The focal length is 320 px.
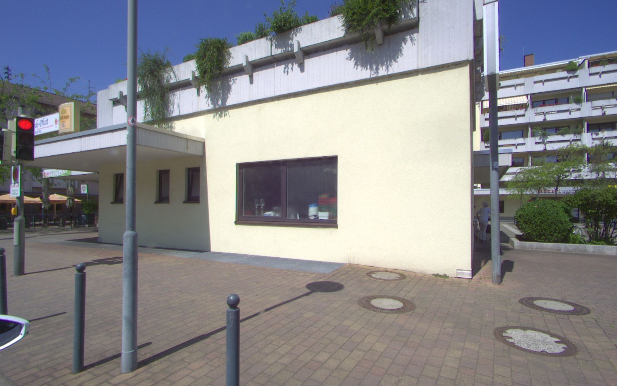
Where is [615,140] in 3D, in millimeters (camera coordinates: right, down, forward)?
(26602, -4917, 27402)

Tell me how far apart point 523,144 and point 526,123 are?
1.97 metres

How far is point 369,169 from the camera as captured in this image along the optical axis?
22.1 feet

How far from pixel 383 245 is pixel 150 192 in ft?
25.0

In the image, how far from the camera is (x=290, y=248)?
7.61 m

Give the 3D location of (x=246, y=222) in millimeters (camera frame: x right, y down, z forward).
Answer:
(-1619, 591, 8181)

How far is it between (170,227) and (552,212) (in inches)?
471

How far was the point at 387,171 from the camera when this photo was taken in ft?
21.5

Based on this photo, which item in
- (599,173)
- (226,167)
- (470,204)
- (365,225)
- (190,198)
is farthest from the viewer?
(599,173)

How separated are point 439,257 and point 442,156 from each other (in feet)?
6.08

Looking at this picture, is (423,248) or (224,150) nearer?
(423,248)

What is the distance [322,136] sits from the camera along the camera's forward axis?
7.22 meters

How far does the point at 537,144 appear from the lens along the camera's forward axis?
30374 millimetres

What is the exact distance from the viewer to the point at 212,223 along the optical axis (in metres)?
8.82

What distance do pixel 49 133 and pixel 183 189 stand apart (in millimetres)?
4306

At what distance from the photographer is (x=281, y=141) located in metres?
7.79

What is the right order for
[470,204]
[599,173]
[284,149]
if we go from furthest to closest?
[599,173], [284,149], [470,204]

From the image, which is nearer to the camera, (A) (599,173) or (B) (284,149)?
(B) (284,149)

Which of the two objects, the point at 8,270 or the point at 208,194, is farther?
the point at 208,194

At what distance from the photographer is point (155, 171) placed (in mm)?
10031

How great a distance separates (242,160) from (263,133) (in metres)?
0.93

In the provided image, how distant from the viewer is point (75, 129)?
8545mm

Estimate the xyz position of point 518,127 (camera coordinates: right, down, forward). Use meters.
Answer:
(21.28, -6.94, 32.10)
